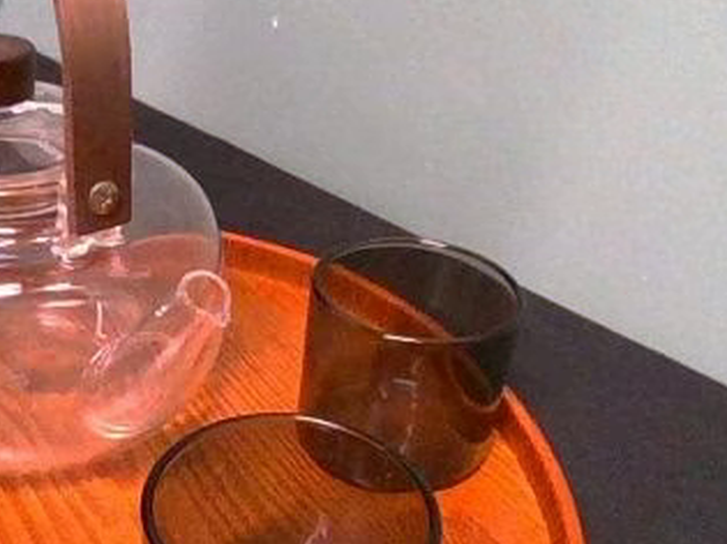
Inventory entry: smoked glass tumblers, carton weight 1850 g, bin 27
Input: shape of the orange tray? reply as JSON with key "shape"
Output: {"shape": "round"}
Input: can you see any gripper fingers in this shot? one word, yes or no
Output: No
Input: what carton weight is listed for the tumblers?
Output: The listed carton weight is 1850 g.
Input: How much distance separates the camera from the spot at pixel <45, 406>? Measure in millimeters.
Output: approx. 252 mm
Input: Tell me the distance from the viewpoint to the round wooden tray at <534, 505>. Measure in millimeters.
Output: approx. 294 mm
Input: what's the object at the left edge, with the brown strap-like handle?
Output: It's a clear glass teapot.
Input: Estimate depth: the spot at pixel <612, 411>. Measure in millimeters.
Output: approx. 359 mm
